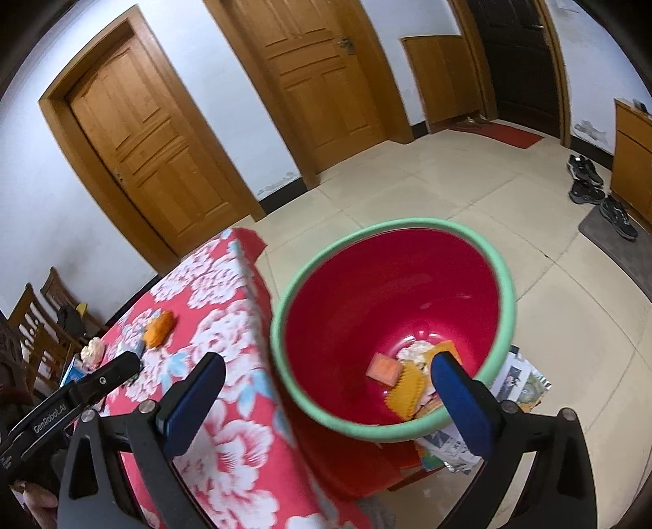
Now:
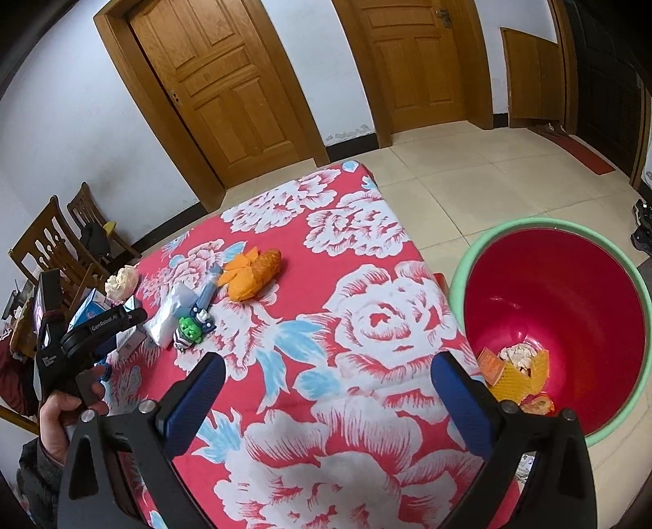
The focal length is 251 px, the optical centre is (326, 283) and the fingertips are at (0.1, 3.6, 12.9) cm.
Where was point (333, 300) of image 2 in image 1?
[195, 337]
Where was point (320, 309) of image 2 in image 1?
[188, 344]
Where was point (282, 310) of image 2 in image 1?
[173, 348]
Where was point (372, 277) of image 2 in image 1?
[214, 317]
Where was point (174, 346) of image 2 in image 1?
[125, 384]
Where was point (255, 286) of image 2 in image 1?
[158, 336]
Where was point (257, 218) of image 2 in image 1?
[169, 289]
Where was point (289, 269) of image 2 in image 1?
[178, 321]
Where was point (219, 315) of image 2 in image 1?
[146, 359]
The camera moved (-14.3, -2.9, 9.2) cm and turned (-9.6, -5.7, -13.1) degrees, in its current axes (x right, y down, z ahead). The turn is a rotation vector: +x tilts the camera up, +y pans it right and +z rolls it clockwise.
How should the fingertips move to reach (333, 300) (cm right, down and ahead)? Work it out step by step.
Same point in image 1: (195, 337)
Lens distortion: too large to triangulate
Depth ≈ 19.6 cm
Right of the camera = (x − centre x) × depth / focal length = (333 − 326) × 19.6 / 251 = 0.5 cm
Down from the camera = (y − centre y) × depth / focal length = (300 − 283) × 19.6 / 251 = 1.3 cm
Offset = (right, down, depth) − fingertips = (0.5, 1.3, 19.6) − (0.1, 3.6, 12.9) = (0.4, -2.3, 6.7) cm
Between the fingers? no
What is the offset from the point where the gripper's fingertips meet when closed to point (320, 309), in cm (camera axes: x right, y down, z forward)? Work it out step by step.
Same point in image 1: (188, 344)
Lens distortion: too large to triangulate
Depth ≈ 19.5 cm
Right of the camera = (x − centre x) × depth / focal length = (320 − 326) × 19.5 / 251 = -0.5 cm
Down from the camera = (y − centre y) × depth / focal length = (309 − 283) × 19.5 / 251 = 2.0 cm
Offset = (right, down, depth) − fingertips = (-0.5, 2.0, 19.5) − (0.1, 3.6, 12.9) = (-0.6, -1.6, 6.6) cm
Between the fingers? no
